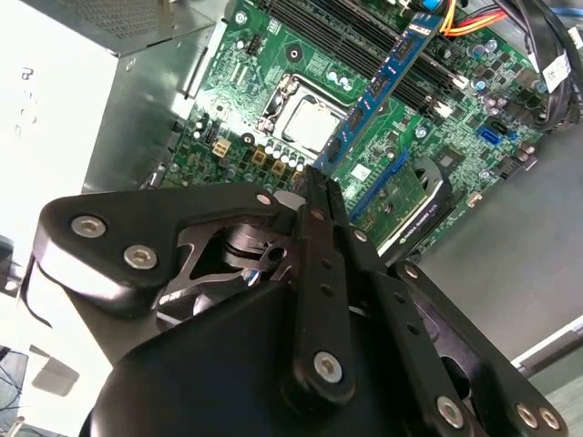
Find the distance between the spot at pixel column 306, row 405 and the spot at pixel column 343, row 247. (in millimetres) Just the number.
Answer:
70
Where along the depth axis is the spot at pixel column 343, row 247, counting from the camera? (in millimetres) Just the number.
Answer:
126
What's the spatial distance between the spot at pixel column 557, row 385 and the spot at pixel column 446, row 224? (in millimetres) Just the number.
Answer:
158
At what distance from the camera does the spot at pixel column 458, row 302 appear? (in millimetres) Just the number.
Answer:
278
